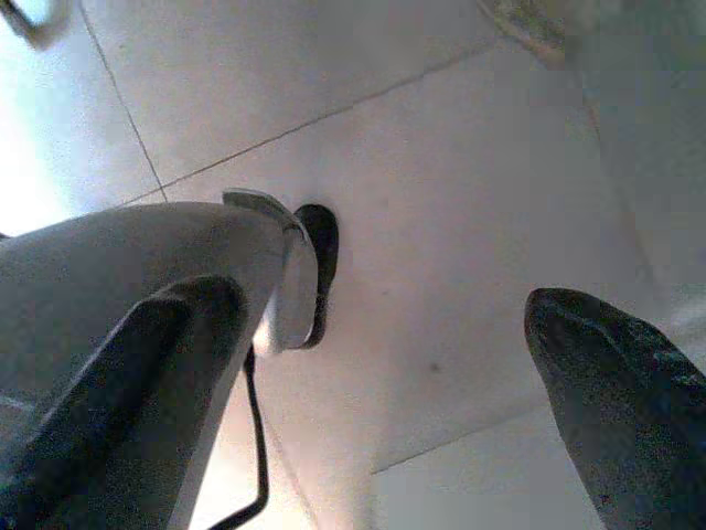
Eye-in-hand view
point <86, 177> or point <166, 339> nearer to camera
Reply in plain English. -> Of point <86, 177> and point <166, 339>, the one in front from the camera's view is point <166, 339>.
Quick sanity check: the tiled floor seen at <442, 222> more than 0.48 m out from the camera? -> Yes.
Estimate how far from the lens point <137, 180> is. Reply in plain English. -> The camera sees point <137, 180> at a depth of 0.594 m.
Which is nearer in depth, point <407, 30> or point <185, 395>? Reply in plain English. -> In the comparison between point <407, 30> and point <185, 395>, the closer to the camera is point <185, 395>.
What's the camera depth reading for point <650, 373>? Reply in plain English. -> From the lens, point <650, 373> is about 0.064 m away.
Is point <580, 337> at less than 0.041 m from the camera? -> No.
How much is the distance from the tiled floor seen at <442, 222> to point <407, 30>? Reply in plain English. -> Taking depth into account, the tiled floor seen at <442, 222> and point <407, 30> are 0.253 m apart.
